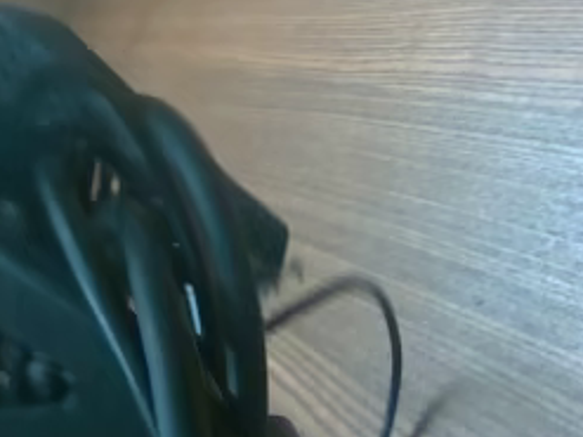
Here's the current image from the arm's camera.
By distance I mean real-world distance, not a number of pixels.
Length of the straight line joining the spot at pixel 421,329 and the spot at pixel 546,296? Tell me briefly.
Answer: Best guess: 2.0 inches.
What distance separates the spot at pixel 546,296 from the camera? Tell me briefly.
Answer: The camera is 10.0 inches from the spot at pixel 546,296.
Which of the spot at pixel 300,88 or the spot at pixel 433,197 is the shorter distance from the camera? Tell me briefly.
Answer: The spot at pixel 433,197 is in front.
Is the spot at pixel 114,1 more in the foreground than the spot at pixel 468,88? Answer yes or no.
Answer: No
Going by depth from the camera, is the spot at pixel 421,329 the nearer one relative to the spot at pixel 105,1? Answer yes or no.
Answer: Yes
